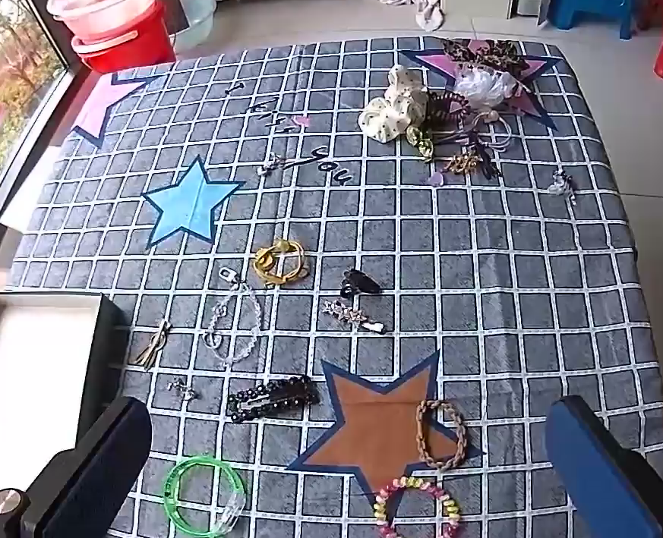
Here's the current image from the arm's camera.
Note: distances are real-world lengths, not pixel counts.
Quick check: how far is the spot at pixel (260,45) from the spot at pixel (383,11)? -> 492 millimeters.
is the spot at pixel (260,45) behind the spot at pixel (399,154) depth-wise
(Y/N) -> Y.
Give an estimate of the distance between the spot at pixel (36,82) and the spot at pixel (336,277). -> 1472 millimeters.
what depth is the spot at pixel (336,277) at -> 463 millimeters.
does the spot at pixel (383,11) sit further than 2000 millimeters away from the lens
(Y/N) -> N.
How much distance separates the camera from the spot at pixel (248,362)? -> 432 millimeters.
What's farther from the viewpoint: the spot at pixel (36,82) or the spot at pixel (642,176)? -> The spot at pixel (36,82).
